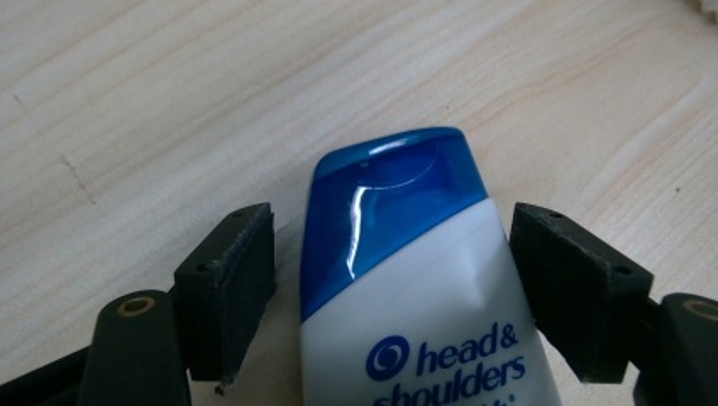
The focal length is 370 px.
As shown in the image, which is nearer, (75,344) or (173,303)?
(173,303)

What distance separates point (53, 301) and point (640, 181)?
0.616 ft

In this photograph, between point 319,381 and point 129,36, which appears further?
point 129,36

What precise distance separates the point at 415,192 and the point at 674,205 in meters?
0.099

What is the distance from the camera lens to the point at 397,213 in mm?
81

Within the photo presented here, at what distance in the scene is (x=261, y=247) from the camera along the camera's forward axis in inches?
3.22

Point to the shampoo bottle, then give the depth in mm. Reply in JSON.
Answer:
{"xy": [424, 286], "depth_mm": 73}

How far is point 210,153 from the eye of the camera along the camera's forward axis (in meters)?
0.115

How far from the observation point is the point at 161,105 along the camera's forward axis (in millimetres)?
117

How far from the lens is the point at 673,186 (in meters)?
0.124

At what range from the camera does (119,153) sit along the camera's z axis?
113 millimetres

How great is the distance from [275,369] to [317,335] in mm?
39

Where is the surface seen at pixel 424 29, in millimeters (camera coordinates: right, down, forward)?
(24, -61, 130)

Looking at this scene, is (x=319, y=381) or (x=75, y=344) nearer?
(x=319, y=381)

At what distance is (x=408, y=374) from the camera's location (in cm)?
8.4

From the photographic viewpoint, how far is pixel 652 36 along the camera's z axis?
0.136m

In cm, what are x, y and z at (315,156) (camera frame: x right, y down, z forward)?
(-1.3, -1.5, 11.8)

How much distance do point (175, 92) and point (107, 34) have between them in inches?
1.23
